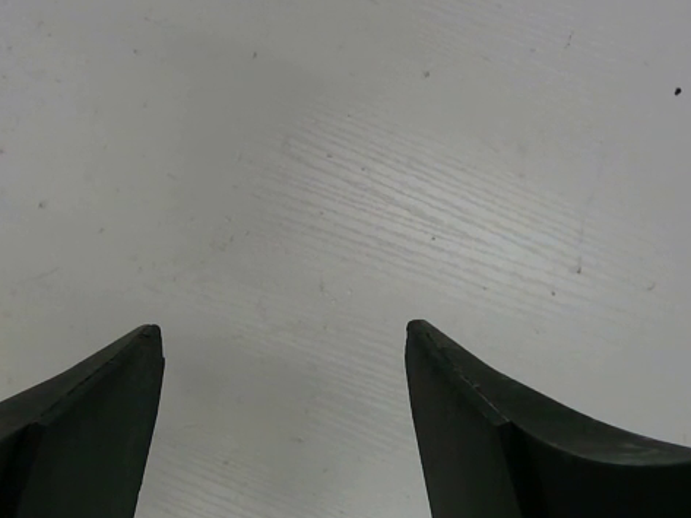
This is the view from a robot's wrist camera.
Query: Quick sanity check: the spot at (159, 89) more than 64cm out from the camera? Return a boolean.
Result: false
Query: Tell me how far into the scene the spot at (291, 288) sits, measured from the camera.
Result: It's about 28.4cm away.
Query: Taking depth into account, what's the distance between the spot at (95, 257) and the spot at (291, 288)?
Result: Estimated: 9.8cm.
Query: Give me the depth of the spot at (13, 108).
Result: That's 27.8cm.
